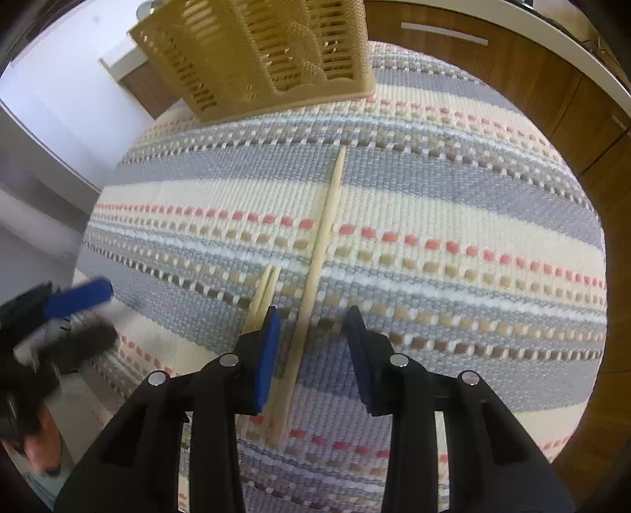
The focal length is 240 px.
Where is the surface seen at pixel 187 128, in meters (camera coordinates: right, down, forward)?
(-0.145, -0.147, 0.221)

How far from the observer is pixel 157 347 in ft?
0.481

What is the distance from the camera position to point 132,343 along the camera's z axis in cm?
15.3

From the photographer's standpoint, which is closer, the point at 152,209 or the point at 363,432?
the point at 363,432

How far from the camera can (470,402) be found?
51mm

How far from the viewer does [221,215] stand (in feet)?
0.550

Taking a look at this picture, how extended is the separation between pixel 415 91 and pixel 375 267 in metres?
0.170

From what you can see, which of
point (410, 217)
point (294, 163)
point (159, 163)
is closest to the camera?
point (410, 217)

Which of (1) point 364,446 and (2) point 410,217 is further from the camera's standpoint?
(2) point 410,217

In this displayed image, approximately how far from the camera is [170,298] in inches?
6.16

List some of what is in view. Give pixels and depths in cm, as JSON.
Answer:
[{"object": "striped mat", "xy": [454, 205], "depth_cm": 13.2}, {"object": "tan slotted basket", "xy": [261, 51], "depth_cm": 13.1}, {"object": "single chopstick", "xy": [324, 229], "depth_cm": 14.4}]

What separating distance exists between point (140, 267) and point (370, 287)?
18.8 cm

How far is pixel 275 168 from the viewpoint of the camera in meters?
0.169

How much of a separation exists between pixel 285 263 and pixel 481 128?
0.190m

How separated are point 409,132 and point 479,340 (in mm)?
150

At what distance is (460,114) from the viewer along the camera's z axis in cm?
15.1

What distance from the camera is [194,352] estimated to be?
13.9 cm

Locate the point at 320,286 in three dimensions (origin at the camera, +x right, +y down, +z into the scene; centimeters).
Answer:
(0.3, 1.6, 13.5)
